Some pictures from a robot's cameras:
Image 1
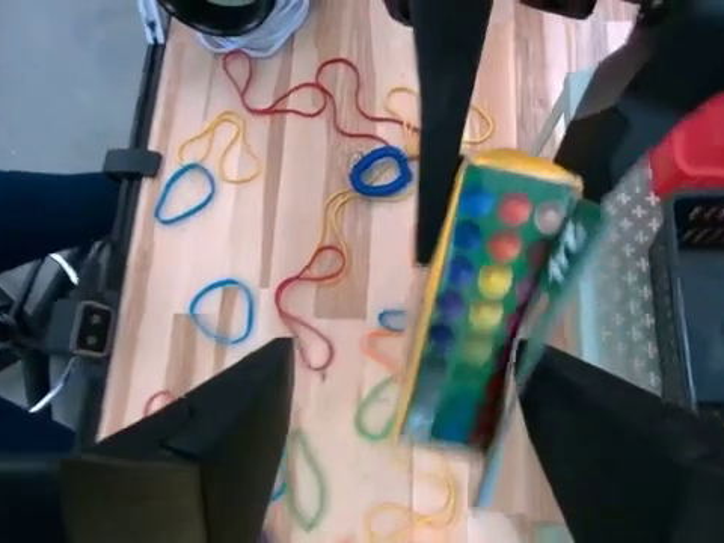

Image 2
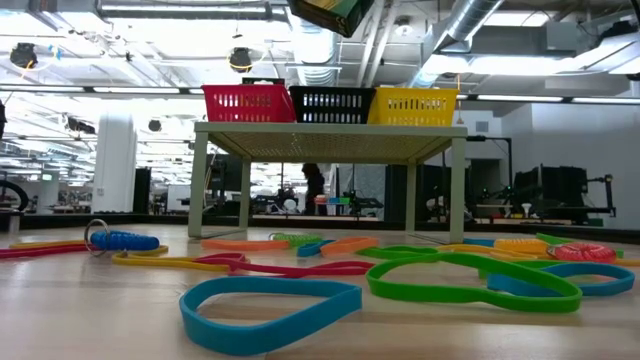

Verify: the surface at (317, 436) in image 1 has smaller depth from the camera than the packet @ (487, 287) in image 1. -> no
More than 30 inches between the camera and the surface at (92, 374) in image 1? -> no
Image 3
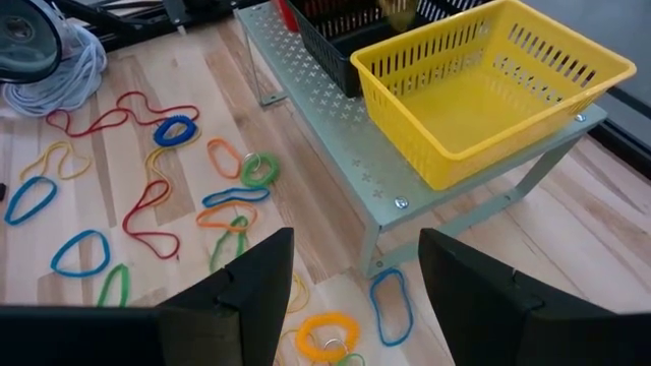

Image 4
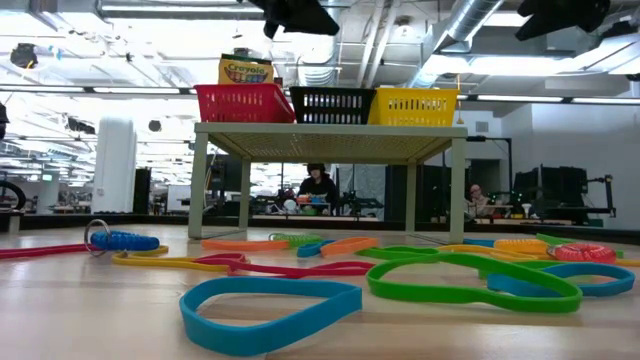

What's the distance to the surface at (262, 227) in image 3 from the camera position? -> ~14.9 inches
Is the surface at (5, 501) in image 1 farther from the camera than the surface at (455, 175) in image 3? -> no
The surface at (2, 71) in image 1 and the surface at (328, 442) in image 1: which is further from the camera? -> the surface at (2, 71) in image 1
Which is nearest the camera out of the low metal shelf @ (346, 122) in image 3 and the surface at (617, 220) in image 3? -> the low metal shelf @ (346, 122) in image 3
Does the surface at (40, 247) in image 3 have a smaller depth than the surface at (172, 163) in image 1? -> yes
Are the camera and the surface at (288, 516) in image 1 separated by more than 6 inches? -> yes
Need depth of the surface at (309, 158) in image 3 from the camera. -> ~17.0 inches
